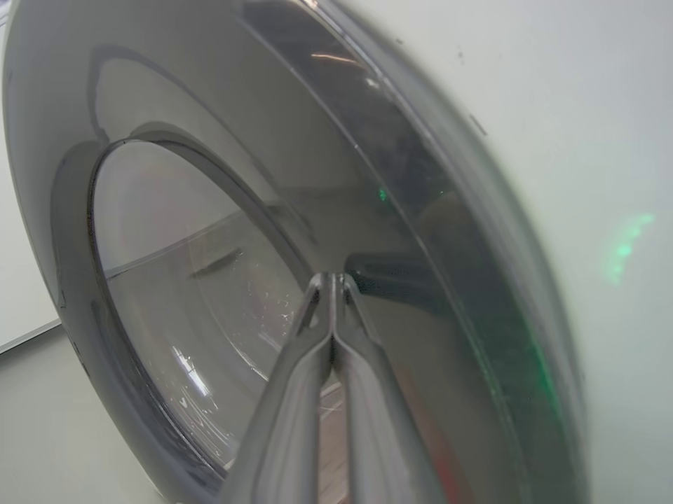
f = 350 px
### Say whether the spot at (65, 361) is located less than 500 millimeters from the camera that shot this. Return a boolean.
false

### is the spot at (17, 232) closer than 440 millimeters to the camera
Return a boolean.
false

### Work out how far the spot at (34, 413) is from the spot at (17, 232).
The distance separating the spot at (34, 413) and the spot at (17, 232) is roughly 432 millimeters.

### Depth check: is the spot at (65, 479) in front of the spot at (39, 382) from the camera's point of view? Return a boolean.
true

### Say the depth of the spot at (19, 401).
The estimated depth of the spot at (19, 401) from the camera is 717 millimeters.

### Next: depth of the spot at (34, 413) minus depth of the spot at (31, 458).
The offset in depth of the spot at (34, 413) relative to the spot at (31, 458) is 91 millimeters.

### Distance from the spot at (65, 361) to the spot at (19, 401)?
The real-world distance between the spot at (19, 401) and the spot at (65, 361) is approximately 134 millimeters.

